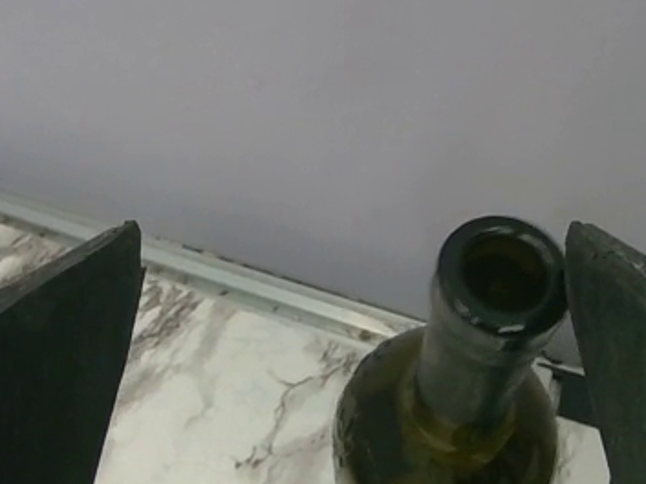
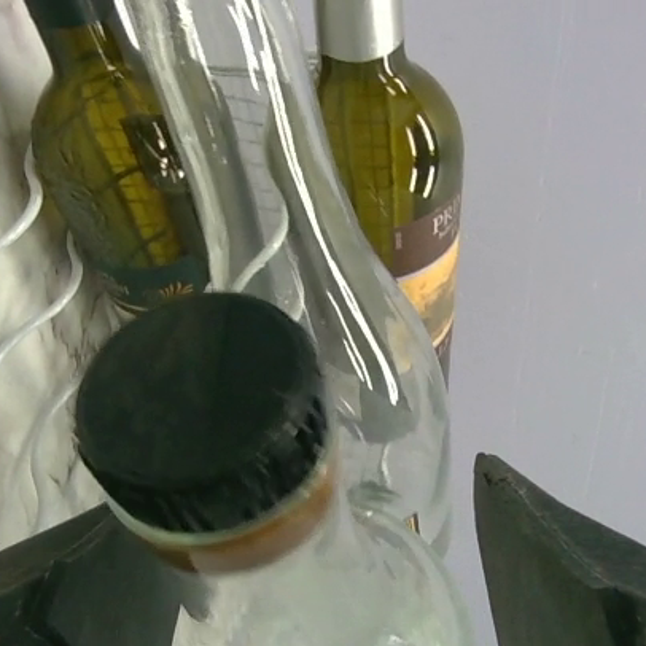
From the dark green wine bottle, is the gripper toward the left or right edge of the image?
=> right
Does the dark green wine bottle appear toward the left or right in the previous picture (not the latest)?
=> right
